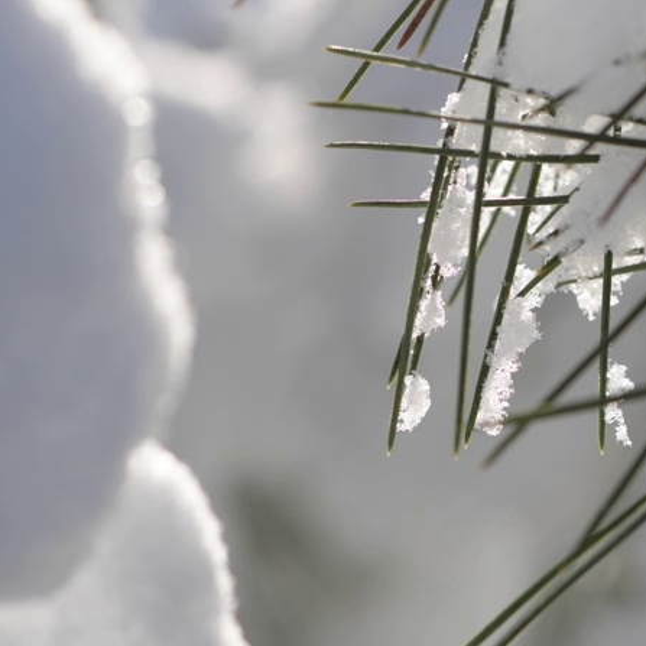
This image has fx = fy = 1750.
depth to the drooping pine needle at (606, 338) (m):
0.27
